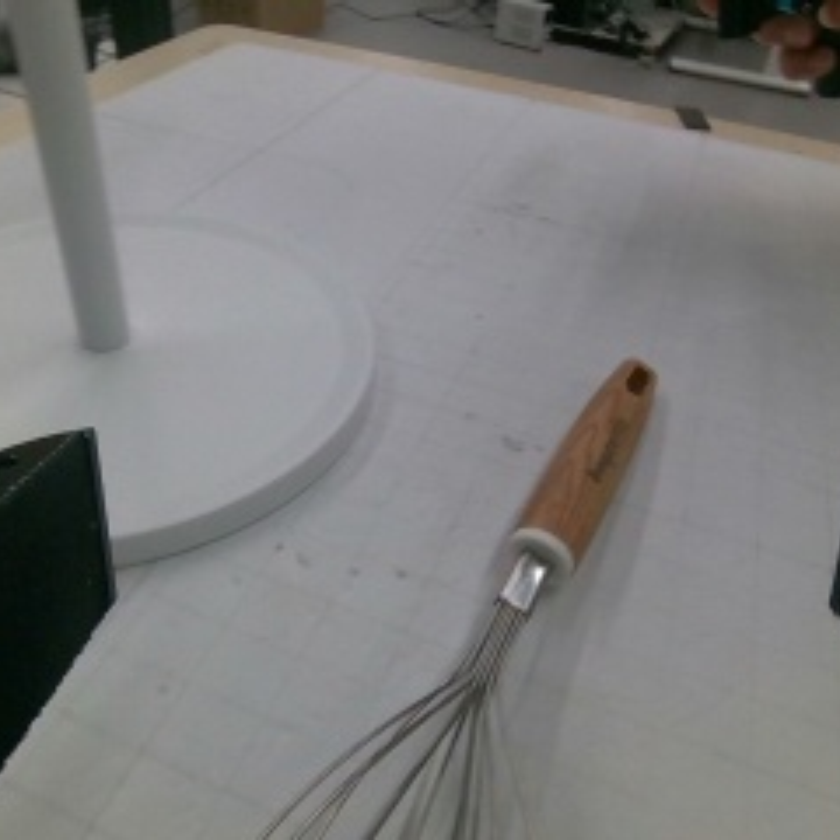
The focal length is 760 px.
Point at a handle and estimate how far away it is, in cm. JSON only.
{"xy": [572, 495], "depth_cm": 23.0}
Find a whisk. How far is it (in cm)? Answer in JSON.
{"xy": [407, 785], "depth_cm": 18.4}
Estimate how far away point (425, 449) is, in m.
0.274
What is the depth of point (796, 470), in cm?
28.1
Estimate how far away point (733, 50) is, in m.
3.002
